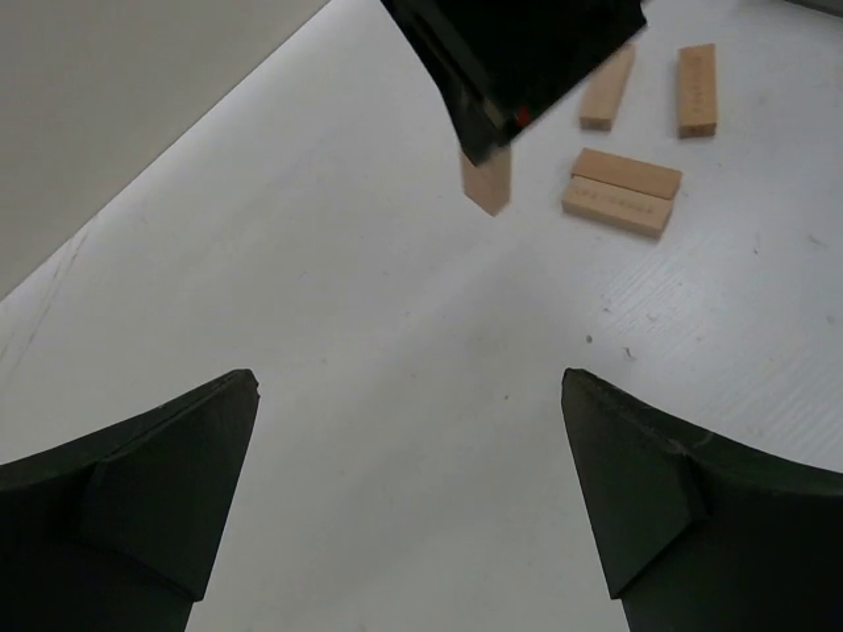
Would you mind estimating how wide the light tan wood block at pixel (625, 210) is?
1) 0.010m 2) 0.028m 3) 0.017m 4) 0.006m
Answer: 2) 0.028m
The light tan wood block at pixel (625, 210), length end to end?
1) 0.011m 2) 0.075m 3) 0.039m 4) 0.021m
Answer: 2) 0.075m
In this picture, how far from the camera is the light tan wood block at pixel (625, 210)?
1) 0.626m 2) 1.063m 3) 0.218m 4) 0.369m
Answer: 4) 0.369m
